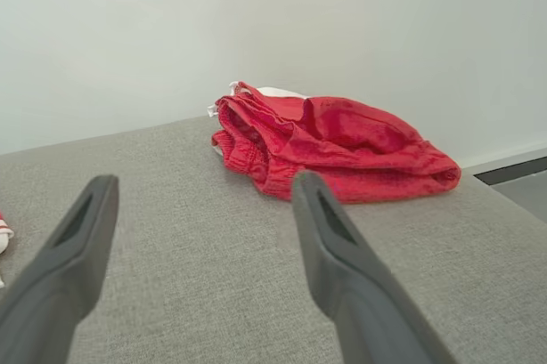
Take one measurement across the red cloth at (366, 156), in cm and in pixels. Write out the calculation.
Physical span ≈ 19.6 cm
Endpoints: (214, 134), (459, 170)
Span in the image = √((459 − 214)² + (170 − 134)²) = 248 px
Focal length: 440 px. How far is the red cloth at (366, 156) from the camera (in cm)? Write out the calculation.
Distance from the camera = focal length × physical span ÷ span in the image = 440 × 19.6 ÷ 248 = 34.8 cm
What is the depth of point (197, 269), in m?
0.27
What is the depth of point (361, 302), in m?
0.07
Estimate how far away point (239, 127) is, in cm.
37.5
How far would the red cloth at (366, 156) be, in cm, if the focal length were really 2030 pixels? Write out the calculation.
Distance from the camera = focal length × physical span ÷ span in the image = 2030 × 19.6 ÷ 248 = 160.4 cm
